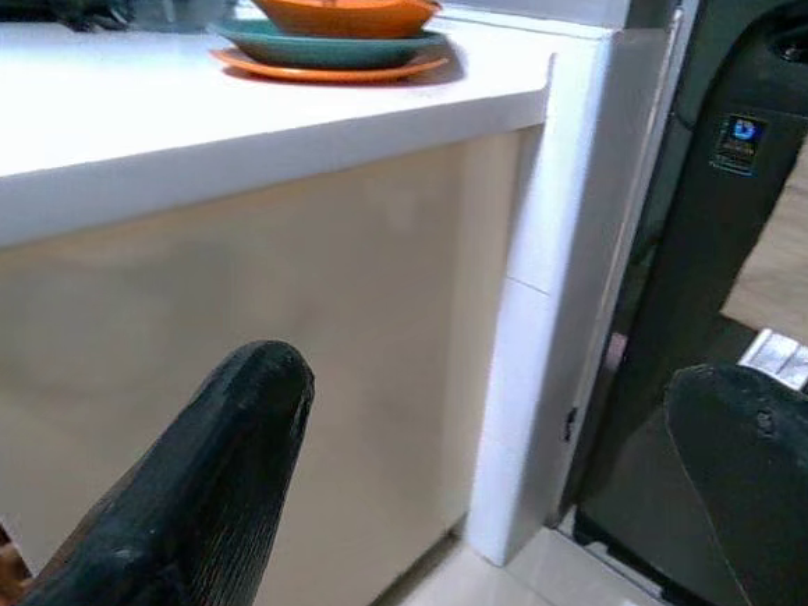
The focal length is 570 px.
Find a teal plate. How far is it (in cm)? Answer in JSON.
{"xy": [283, 56], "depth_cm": 46.3}
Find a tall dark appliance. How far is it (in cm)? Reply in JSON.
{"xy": [762, 63], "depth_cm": 54.8}
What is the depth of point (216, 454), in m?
0.067
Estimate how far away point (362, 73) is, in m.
0.470
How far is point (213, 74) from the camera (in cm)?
49.9
